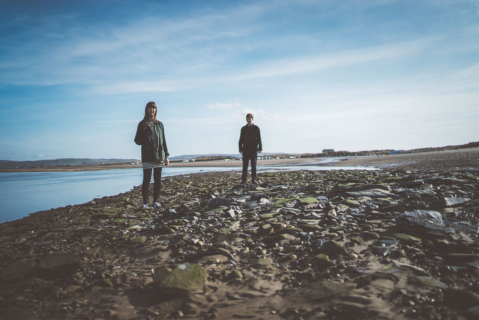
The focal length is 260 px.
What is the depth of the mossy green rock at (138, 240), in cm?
476.2
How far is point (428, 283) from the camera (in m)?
2.79
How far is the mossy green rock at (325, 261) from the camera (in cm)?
349.2
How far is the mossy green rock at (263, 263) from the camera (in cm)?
360.4
